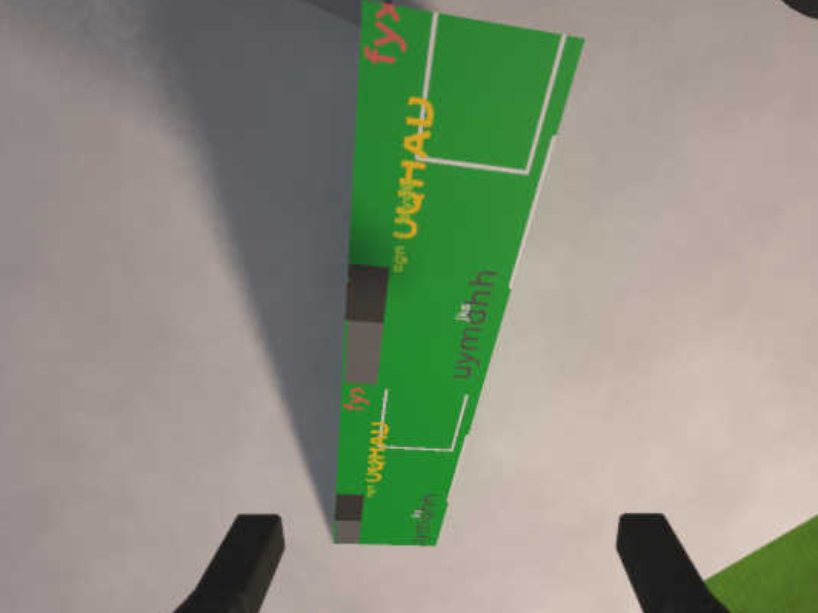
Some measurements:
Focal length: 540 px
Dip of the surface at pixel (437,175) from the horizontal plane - 24°
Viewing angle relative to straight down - 13°
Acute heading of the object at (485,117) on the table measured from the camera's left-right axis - 84°
